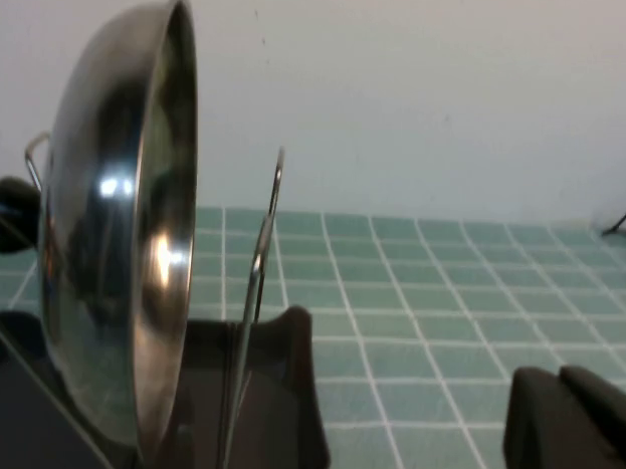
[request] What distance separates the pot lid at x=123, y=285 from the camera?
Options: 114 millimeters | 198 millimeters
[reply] 198 millimeters
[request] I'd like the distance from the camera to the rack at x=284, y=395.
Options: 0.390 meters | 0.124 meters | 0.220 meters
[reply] 0.390 meters
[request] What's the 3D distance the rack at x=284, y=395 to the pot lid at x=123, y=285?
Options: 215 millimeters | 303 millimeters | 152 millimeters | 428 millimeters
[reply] 215 millimeters
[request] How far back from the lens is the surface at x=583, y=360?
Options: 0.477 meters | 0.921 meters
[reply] 0.477 meters
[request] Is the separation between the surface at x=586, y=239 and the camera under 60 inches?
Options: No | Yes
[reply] Yes
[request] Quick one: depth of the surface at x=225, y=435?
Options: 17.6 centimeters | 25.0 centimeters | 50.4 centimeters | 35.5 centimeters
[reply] 35.5 centimeters
